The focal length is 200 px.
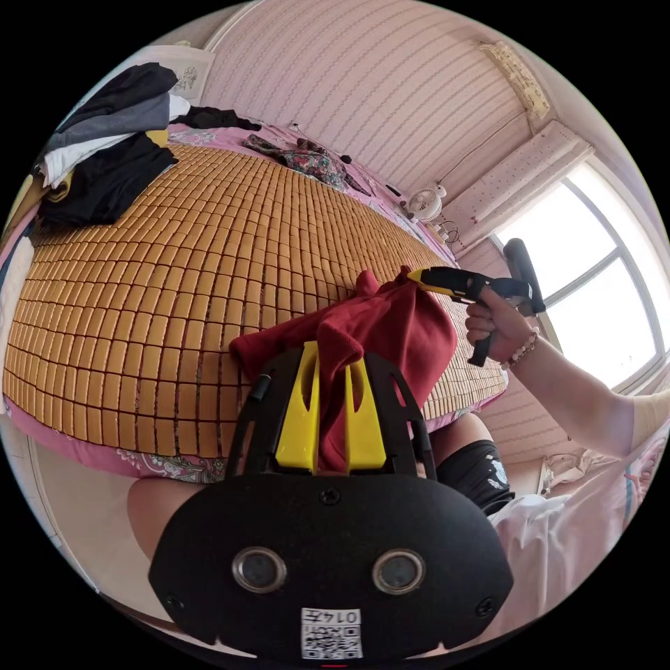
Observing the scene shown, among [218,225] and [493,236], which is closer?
[218,225]

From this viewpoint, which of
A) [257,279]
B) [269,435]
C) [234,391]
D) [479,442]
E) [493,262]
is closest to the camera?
[269,435]

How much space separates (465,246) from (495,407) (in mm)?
1556

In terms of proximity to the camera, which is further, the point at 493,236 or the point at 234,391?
the point at 493,236

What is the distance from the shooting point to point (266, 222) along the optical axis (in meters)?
0.35

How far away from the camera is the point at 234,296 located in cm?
24.6

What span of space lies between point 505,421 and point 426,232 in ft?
5.55

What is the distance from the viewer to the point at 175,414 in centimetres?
15.6

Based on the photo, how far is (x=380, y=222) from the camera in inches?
28.05

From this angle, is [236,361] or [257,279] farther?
[257,279]

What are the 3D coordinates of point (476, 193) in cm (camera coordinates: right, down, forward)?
(149.2, -158.7, 141.3)

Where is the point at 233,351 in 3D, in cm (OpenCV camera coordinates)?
(-12.4, 1.1, 21.5)

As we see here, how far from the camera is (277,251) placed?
32.9 centimetres

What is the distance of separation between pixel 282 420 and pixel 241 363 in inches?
6.76

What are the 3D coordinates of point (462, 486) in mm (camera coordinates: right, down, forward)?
(271, 313, 302)

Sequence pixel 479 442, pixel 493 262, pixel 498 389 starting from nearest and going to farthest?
1. pixel 479 442
2. pixel 498 389
3. pixel 493 262

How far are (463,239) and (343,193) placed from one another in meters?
1.59

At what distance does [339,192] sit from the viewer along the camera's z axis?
2.116 feet

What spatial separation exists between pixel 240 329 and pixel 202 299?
69 millimetres

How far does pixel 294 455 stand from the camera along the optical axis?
6.2 cm

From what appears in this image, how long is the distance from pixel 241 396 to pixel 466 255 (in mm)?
2233

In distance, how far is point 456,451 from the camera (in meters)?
0.40

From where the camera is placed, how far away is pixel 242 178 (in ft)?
1.23
